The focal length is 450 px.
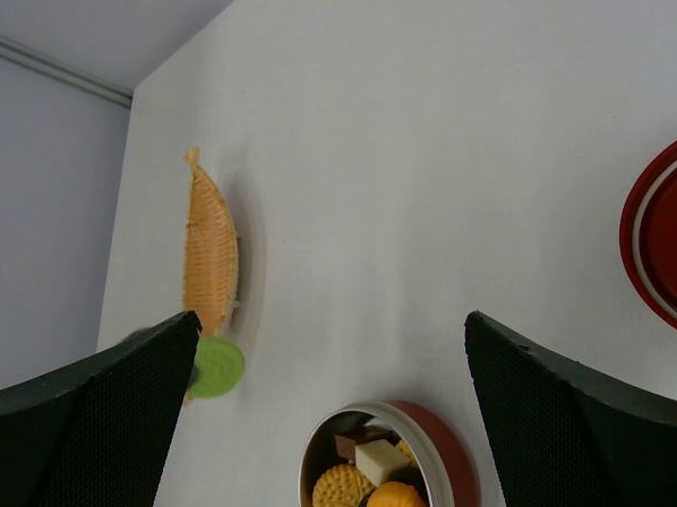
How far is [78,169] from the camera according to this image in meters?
0.85

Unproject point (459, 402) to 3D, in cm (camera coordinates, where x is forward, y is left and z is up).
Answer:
(29.6, -8.1, -10.0)

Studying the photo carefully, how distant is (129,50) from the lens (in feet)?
2.61

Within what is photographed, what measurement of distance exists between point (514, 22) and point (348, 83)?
164 mm

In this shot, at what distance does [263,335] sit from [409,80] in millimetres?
279

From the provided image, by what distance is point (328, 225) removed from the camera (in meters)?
0.41

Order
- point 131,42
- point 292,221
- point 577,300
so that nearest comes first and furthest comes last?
point 577,300, point 292,221, point 131,42

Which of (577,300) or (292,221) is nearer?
(577,300)

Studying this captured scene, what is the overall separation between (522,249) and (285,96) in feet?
1.09

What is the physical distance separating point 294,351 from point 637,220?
29.3 centimetres

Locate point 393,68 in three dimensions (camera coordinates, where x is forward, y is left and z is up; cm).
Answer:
(39.5, -4.9, 16.5)

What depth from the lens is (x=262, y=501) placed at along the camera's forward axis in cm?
40.9

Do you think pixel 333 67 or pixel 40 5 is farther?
pixel 40 5

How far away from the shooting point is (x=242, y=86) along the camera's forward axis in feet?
1.89

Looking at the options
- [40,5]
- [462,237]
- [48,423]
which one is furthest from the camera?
[40,5]

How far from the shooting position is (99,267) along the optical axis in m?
0.85

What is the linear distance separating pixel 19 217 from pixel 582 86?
0.87m

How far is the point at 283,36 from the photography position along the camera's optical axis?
52.9cm

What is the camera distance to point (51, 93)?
82.7 cm

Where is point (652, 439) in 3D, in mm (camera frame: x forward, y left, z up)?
(62, -45, -27)

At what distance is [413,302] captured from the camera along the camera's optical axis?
33.5 centimetres

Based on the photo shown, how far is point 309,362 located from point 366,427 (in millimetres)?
102

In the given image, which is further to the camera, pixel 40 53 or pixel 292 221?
pixel 40 53
